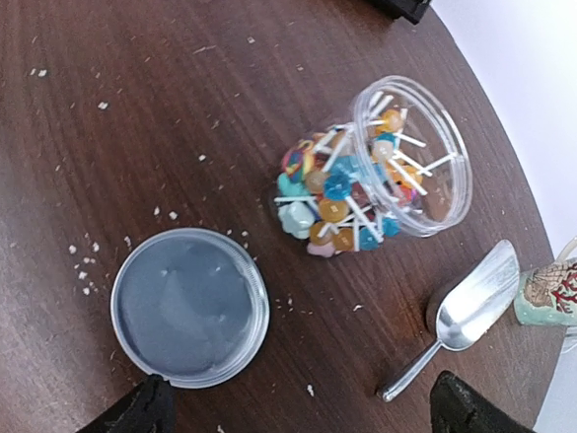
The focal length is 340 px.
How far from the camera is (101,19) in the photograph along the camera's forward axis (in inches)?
7.30

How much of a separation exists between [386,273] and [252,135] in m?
0.146

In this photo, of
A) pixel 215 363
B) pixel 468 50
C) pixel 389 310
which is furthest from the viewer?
pixel 468 50

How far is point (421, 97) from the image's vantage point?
17.7 cm

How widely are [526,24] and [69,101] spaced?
1.980 ft

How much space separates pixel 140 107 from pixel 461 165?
0.199 metres

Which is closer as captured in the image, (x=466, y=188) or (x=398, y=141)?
(x=466, y=188)

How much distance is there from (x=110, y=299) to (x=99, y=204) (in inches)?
2.05

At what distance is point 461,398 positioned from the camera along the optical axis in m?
0.072

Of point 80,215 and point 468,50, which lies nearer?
point 80,215

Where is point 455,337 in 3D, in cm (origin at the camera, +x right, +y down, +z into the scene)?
(13.5, 9.9, 23.7)

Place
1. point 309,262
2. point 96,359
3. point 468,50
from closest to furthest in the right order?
point 96,359, point 309,262, point 468,50

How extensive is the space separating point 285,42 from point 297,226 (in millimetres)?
169

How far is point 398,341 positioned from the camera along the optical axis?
0.806 ft

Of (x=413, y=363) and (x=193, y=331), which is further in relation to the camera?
(x=413, y=363)

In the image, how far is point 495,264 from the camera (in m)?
0.251

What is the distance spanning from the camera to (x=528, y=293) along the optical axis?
1.115ft

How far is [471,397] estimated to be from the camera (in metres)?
0.070

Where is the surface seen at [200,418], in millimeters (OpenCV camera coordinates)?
(-50, 115, 162)

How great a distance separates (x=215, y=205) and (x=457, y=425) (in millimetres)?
170

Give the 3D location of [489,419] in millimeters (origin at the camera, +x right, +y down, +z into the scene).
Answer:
(47, 48, 59)

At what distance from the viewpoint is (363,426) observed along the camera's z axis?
0.691 ft

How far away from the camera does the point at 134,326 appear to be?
158 millimetres
